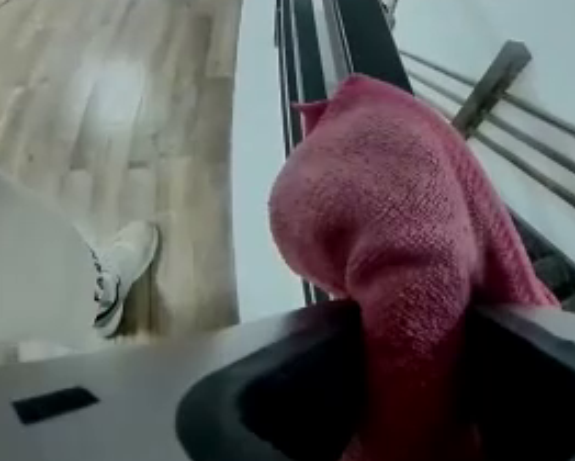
i need the depth for the pink-red cloth at (x=387, y=238)
I need it in inches. Tell me briefly.
Answer: Roughly 3.5 inches from the viewpoint.
How much further away from here is the spot at pixel (x=551, y=165) than the spot at pixel (x=150, y=282) in inches? Tell me briefly.
Answer: About 20.7 inches further away.
i need the depth for the spot at pixel (x=422, y=93)
I need it in inches. Tell me briefly.
Answer: About 117.3 inches.
Say whether the spot at pixel (x=220, y=47) sits closer to the lens than the spot at pixel (x=418, y=225) does.
Answer: No
I want to know how far the pink-red cloth at (x=387, y=238) is from the spot at pixel (x=200, y=299). I need it in inches. Tell me briefly.
Answer: Somewhere around 35.9 inches.
Give me the depth of the spot at pixel (x=218, y=214). I need it in inches. Tell me briefly.
Answer: Approximately 40.0 inches.
how far away is the spot at pixel (x=422, y=93) from the spot at pixel (x=218, y=214)
I need it in inches. Tell me briefly.
Answer: Just about 110.3 inches.
